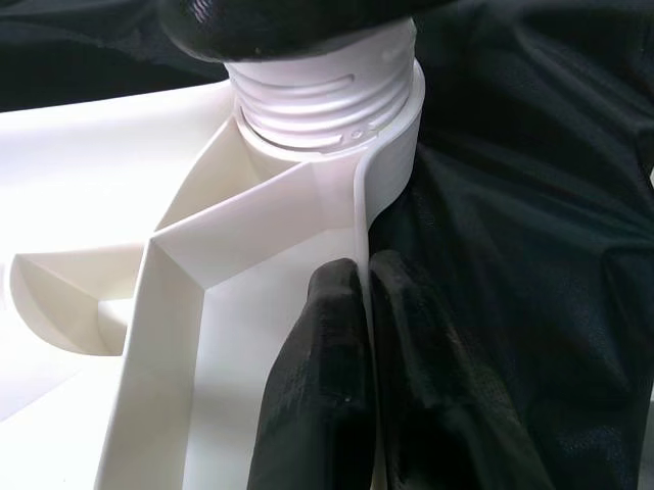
Input: Depth reading at the threaded socket at column 327, row 102? I need it in inches. No need to be exact.
Output: Seen from the camera, the threaded socket at column 327, row 102 lies at a depth of 4 inches.
Input: Which has more distance from the camera: the spot at column 399, row 207 or the spot at column 154, row 239?
Output: Looking at the spot at column 154, row 239 and the spot at column 399, row 207, the one further back is the spot at column 399, row 207.
Input: Estimate, in the real 3D scene, the distance from the spot at column 181, row 239 to the spot at column 399, row 207. I need it in inches. No need to be exact.
Output: The vector from the spot at column 181, row 239 to the spot at column 399, row 207 has a length of 3 inches.
